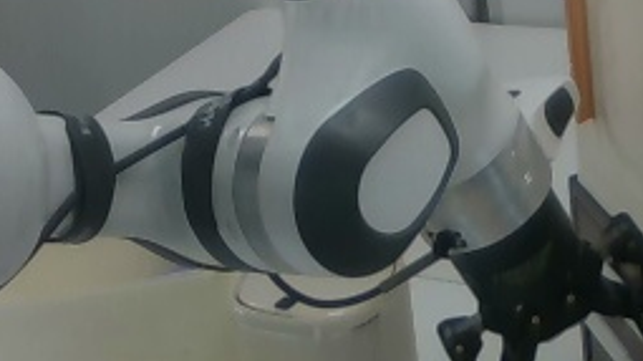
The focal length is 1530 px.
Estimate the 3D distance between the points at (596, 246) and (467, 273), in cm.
9.0
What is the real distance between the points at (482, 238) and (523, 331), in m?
0.097
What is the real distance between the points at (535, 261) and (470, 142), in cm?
9.5
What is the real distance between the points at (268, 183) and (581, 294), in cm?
24.9
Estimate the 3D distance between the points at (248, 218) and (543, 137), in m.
0.194
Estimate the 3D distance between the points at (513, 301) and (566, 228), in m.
0.053
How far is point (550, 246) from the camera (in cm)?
89.2
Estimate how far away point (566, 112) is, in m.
0.906
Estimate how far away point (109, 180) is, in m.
0.791
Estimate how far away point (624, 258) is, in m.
0.941
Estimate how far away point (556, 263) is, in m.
0.899
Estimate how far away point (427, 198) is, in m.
0.784
